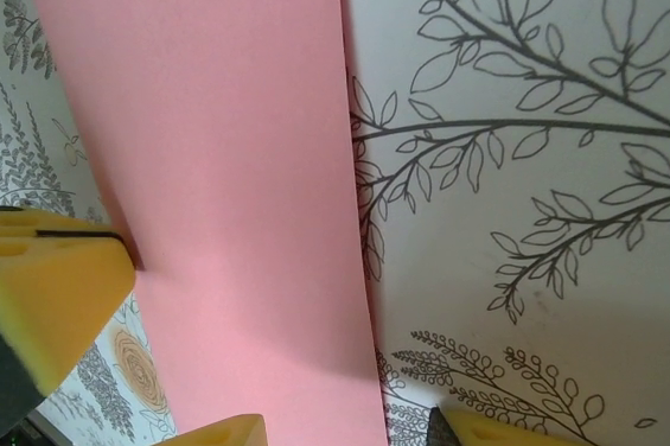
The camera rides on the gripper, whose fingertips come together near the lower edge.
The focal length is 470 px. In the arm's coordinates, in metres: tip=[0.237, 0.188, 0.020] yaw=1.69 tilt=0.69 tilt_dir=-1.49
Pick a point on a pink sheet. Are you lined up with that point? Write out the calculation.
Pink sheet: at (203, 77)
Where the gripper would land if it went straight down: (384, 400)
Offset right in the image ≈ -0.046 m
Offset up in the image ≈ 0.066 m
Image right, in the arm's axes = (cos(yaw), sin(yaw)) = (cos(1.69), sin(1.69)) = (-0.119, 0.993)
Image up, in the arm's axes = (-sin(yaw), cos(yaw)) = (-0.993, -0.119)
Move = offset right × image right + offset up × image up = -0.046 × (-0.119, 0.993) + 0.066 × (-0.993, -0.119) = (-0.060, -0.054) m
Goal = tip + move = (0.237, 0.188) + (-0.060, -0.054) = (0.177, 0.134) m
Length of the move = √((-0.060)² + (-0.054)²) = 0.081 m
Lined up (within 0.02 m)? 0.081 ≥ 0.02, so no
